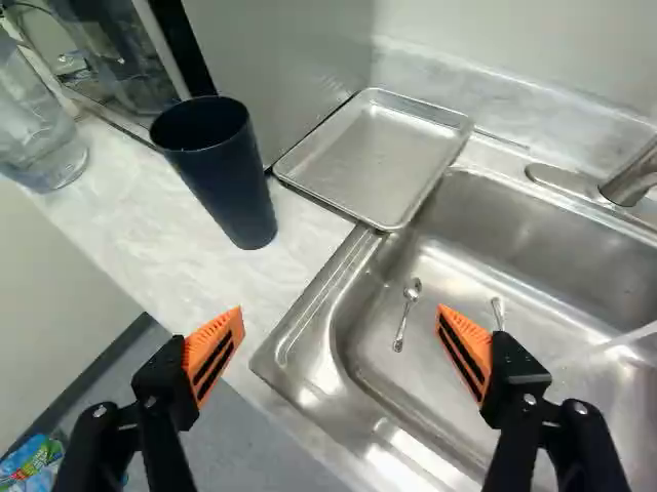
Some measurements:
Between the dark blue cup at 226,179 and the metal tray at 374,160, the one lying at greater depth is the metal tray.
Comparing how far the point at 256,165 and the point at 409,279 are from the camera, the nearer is the point at 256,165.
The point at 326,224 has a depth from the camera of 0.366 metres.
